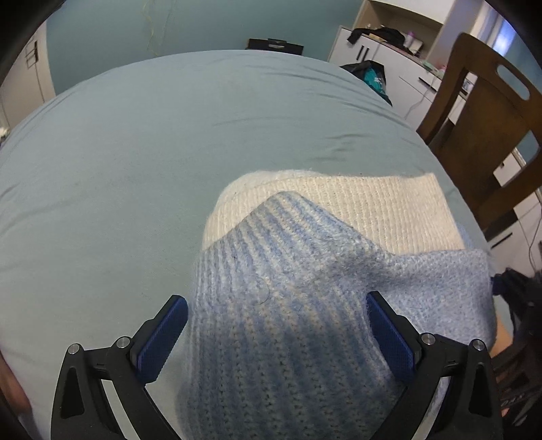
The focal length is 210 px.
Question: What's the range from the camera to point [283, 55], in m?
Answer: Close to 0.571 m.

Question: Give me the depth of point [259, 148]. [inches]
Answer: Looks like 10.9 in.

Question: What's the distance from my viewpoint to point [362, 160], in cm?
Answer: The depth is 31.5 cm.

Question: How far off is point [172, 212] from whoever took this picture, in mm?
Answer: 204 mm.

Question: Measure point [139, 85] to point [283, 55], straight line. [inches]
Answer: My estimate is 21.1 in.

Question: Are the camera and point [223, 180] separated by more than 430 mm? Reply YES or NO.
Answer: NO

